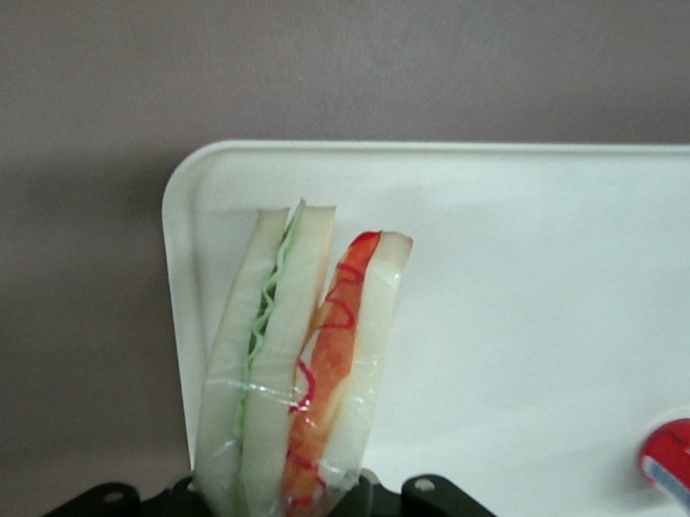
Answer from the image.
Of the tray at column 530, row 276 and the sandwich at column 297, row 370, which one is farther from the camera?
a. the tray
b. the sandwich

a.

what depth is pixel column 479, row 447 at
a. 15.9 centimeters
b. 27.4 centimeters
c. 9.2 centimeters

b.

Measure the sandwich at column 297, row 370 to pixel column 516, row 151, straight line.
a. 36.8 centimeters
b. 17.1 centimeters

b.

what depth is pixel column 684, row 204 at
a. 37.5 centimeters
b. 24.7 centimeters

b.

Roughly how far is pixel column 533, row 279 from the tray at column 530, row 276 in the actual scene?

0.3 centimeters

